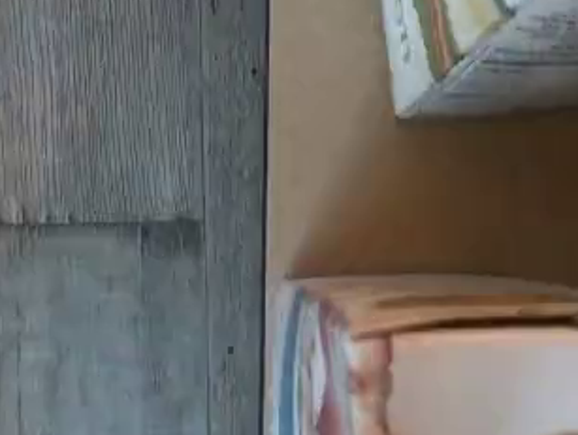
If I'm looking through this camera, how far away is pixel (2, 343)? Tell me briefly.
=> Roughly 40.9 cm.
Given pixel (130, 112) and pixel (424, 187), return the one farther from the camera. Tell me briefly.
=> The more distant is pixel (130, 112).
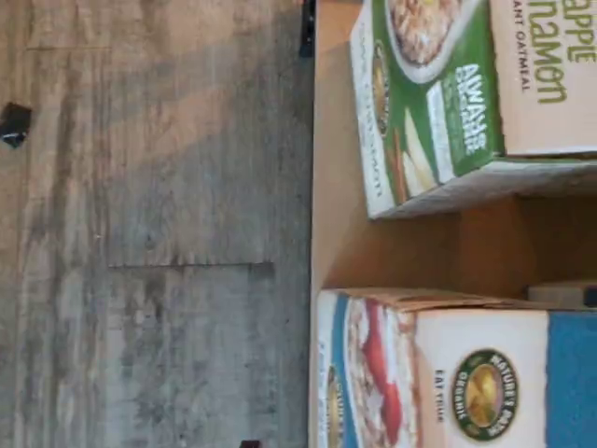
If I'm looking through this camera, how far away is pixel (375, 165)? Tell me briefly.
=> Roughly 33.0 cm.
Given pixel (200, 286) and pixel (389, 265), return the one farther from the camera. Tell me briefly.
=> The more distant is pixel (200, 286).
